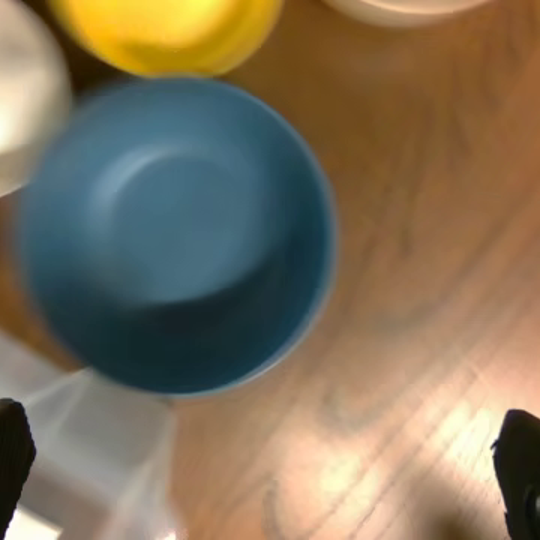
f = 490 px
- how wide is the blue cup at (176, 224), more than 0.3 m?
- No
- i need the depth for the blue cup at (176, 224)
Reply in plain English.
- The blue cup at (176, 224) is at a depth of 31.5 cm.
